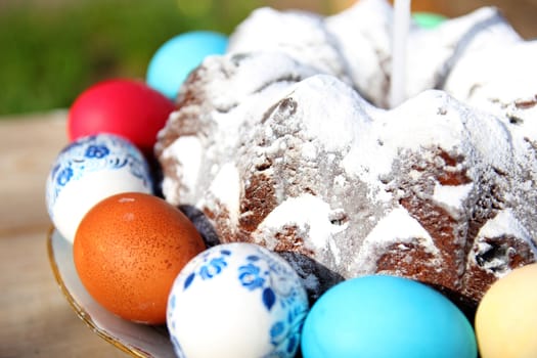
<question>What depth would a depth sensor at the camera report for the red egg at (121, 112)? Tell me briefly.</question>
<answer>53.8 cm from the camera.</answer>
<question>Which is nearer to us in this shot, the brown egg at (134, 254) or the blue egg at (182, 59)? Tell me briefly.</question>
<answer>The brown egg, it seems.</answer>
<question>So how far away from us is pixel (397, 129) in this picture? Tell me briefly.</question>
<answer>Roughly 43.8 cm from the viewpoint.</answer>
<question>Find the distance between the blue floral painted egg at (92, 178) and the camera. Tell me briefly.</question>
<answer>About 49.2 cm from the camera.</answer>
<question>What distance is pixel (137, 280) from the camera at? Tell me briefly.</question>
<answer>Somewhere near 44.3 cm.</answer>
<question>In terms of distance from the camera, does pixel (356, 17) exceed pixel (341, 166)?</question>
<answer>yes</answer>
